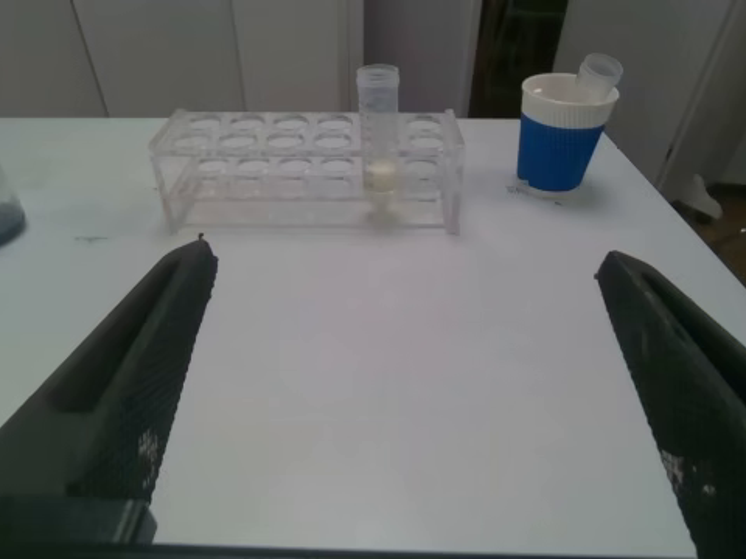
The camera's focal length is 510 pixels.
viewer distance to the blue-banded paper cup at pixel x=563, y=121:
41 centimeters
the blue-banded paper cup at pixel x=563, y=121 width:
6 centimeters
